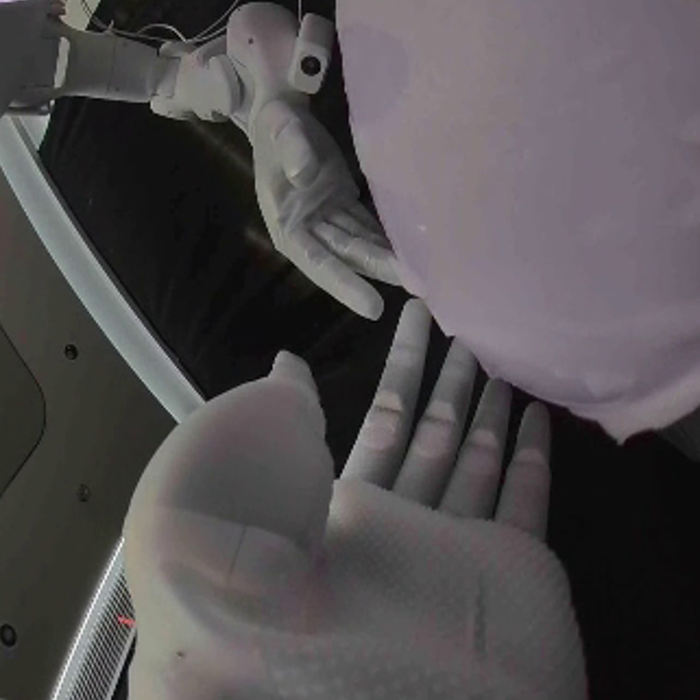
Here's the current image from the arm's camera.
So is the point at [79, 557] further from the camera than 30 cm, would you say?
Yes.
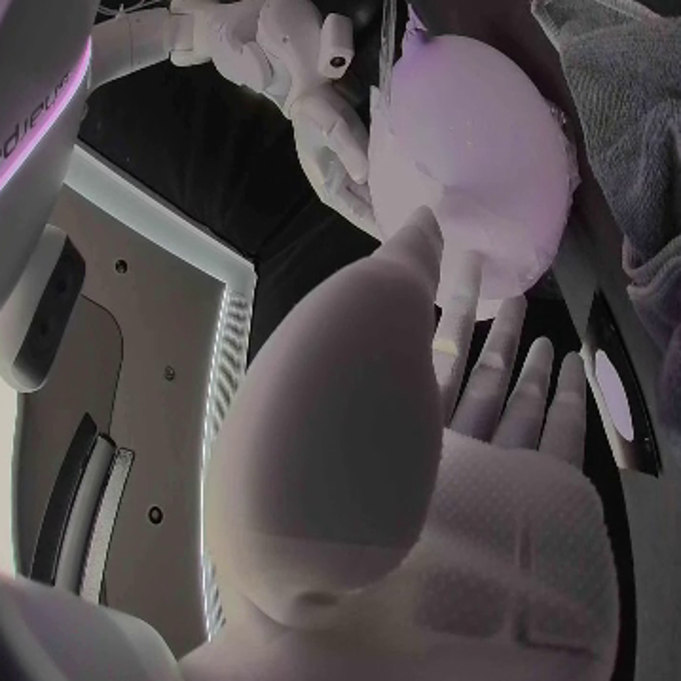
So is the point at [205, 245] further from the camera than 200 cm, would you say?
No.
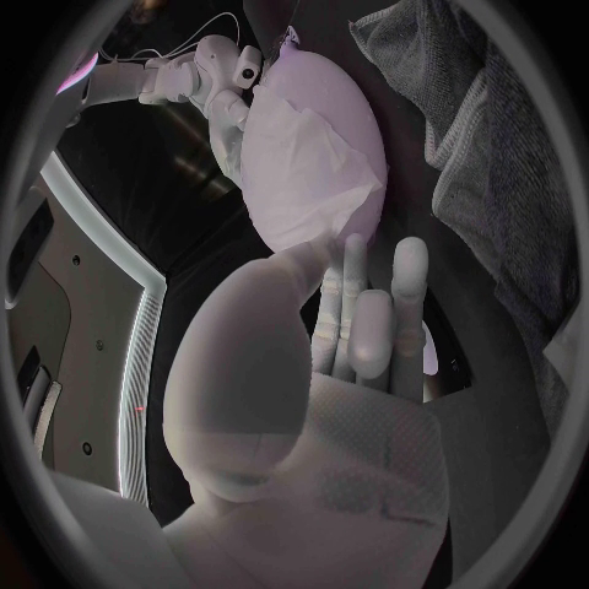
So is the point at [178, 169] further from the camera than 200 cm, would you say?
No.
